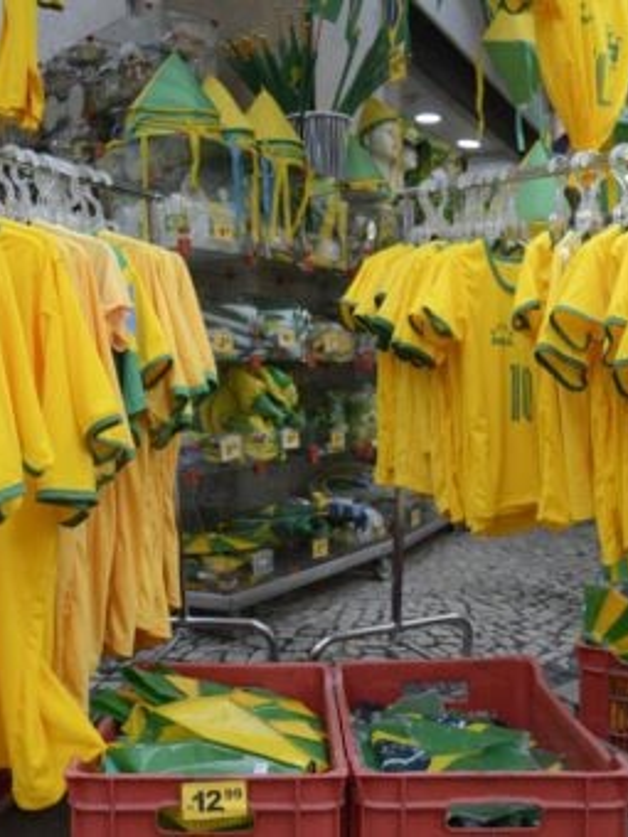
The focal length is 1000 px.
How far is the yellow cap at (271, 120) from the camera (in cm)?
428.5
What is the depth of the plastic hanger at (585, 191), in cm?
264.3
